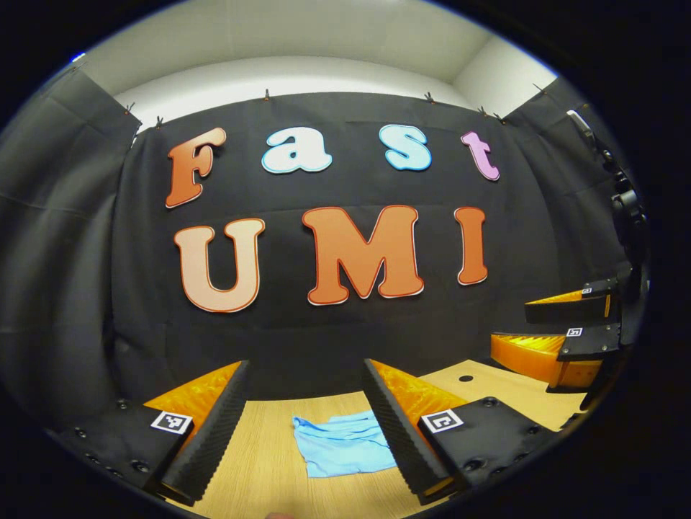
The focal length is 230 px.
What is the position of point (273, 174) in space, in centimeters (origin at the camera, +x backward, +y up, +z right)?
(-67.4, 31.7, -22.4)

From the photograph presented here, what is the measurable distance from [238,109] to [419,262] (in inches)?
38.00

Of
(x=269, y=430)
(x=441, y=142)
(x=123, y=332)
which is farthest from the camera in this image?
(x=441, y=142)

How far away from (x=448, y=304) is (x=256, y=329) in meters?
0.661

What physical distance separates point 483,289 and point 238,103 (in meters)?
1.316

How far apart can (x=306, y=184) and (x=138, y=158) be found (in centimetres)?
78.8

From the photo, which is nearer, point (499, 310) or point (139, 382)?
point (139, 382)

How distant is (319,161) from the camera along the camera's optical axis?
70.9cm

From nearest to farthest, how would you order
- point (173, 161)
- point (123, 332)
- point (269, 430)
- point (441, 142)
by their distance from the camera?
point (269, 430) < point (123, 332) < point (173, 161) < point (441, 142)

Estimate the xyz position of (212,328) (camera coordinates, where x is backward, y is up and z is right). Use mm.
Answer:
(-599, -245, -404)

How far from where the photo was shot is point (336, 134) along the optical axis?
729mm

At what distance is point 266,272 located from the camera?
2.123ft

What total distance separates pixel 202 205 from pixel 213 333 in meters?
0.474

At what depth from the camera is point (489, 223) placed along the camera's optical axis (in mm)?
837

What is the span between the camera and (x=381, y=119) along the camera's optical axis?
77.1 centimetres

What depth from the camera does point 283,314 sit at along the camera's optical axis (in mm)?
650

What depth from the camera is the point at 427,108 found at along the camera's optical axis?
83.5cm

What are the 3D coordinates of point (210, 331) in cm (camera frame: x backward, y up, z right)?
(-59.6, -25.7, -41.2)

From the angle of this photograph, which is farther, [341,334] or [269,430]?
[341,334]

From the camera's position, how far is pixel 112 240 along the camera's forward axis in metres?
0.516

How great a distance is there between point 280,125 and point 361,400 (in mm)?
1125

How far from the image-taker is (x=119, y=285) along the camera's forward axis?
0.505 meters

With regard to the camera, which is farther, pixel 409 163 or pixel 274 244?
pixel 409 163
